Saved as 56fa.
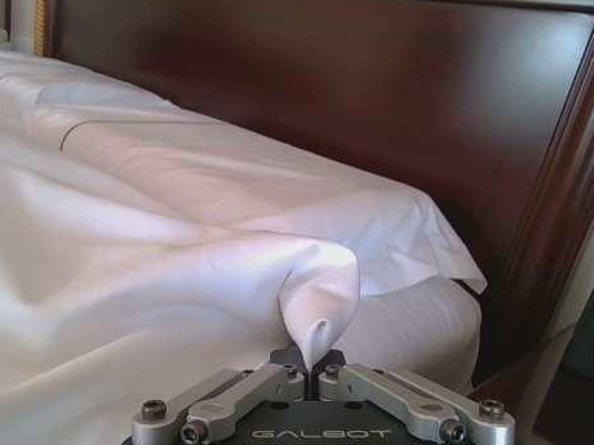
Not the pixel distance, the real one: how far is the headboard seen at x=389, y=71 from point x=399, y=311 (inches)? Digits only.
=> 15.4
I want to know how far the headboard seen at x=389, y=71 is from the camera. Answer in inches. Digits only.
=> 30.9
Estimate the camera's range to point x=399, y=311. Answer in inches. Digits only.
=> 22.7
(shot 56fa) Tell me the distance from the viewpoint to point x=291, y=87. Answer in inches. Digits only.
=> 35.8
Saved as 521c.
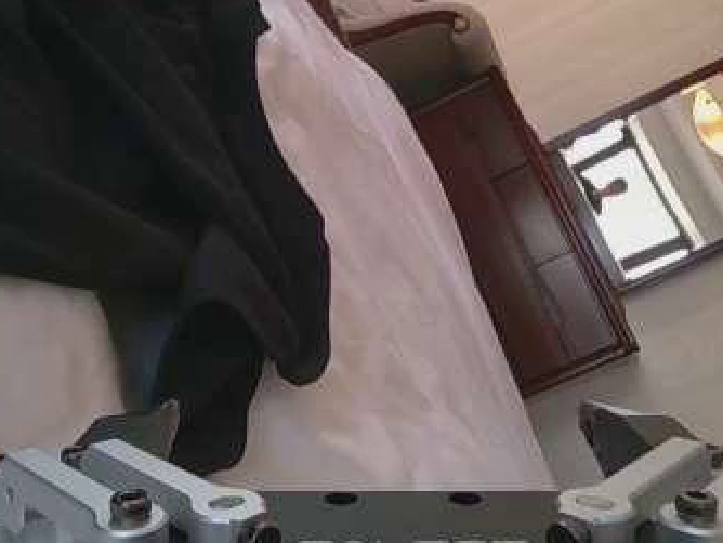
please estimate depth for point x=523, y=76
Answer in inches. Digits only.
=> 141.1
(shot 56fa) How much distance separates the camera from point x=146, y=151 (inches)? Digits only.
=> 25.6
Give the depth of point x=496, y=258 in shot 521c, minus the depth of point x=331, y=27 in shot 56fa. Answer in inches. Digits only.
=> 85.9
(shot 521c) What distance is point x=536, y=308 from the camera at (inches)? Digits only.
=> 116.8
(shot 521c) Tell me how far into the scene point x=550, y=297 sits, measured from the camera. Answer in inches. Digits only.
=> 116.4
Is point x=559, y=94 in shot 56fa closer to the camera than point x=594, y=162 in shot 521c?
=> yes
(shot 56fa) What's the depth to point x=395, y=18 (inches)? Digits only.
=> 30.4
